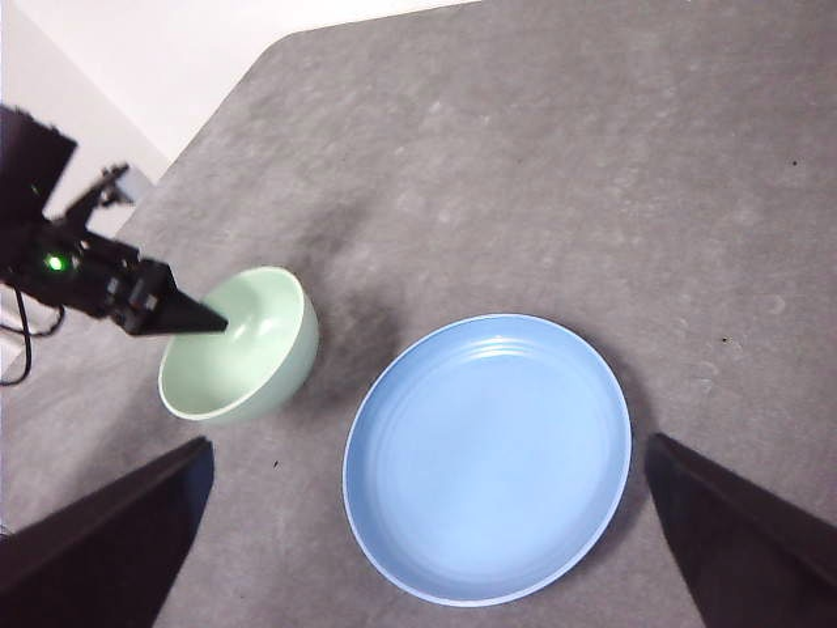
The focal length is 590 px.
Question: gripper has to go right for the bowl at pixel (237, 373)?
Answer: Nope

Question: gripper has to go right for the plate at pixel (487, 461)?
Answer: Yep

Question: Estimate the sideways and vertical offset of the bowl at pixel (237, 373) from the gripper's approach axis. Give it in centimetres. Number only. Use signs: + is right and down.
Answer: -16.6, 16.2

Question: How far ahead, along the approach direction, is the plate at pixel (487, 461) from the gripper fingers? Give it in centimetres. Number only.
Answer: 23.4

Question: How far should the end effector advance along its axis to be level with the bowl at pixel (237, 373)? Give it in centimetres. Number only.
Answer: 35.3

